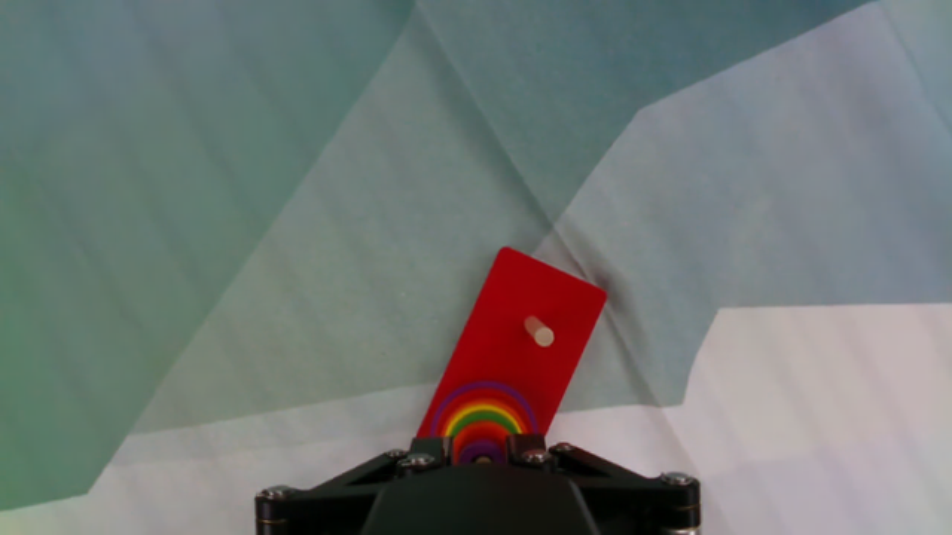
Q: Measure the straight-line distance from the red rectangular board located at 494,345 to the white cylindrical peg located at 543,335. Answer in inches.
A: 2.5
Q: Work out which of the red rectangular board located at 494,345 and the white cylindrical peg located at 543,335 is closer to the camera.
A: white cylindrical peg
